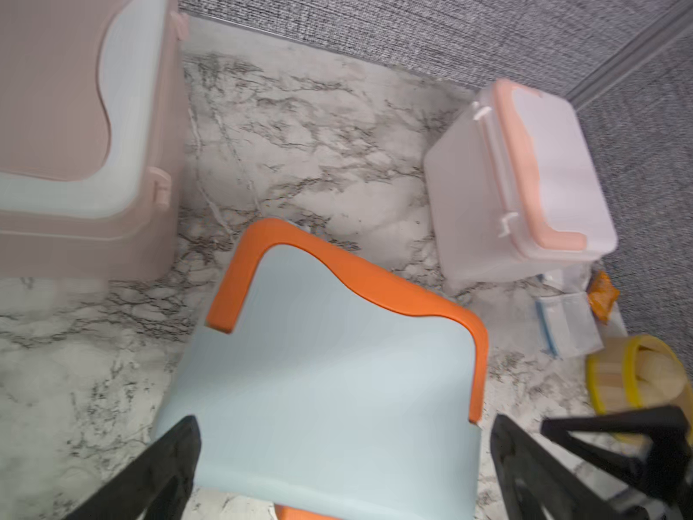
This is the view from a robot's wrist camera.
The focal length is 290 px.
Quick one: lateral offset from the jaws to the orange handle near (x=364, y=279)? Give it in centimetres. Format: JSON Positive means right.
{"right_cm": 1.9}
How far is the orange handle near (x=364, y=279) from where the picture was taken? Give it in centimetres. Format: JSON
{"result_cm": 21.4}
